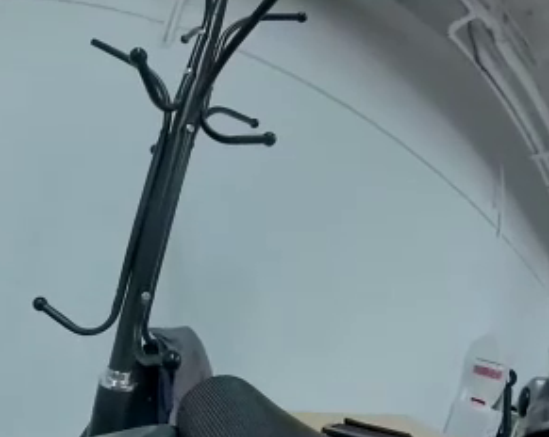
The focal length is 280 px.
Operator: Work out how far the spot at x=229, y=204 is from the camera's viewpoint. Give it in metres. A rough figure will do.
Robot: 1.07
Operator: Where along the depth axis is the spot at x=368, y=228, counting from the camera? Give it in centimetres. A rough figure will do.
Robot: 144
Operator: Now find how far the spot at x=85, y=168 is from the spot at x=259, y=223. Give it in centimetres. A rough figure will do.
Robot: 66
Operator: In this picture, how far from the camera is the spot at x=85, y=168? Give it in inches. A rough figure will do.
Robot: 33
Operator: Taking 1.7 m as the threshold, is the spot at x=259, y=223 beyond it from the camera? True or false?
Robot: False.
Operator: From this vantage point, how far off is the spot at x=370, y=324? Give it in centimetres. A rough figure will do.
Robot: 136
